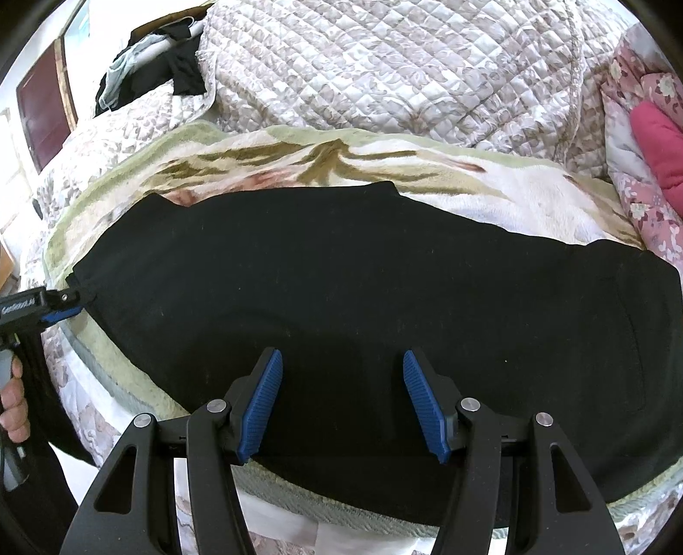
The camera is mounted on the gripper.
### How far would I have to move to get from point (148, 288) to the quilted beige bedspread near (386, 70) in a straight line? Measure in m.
0.488 m.

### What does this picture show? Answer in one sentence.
It shows a black piece of clothing laid out on a bed, with blue-padded gripper jaws in front of it and a second gripper device held by a hand at the left.

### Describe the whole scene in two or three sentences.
A black garment lies spread out on a bed, over a cream patterned blanket with a pale green border. Black gripper jaws with blue pads are in the foreground, and a hand holding another gripper device is at the left edge. Behind the garment are a shiny quilted cover, a pile of clothes and some pink floral fabric.

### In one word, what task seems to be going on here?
Folding

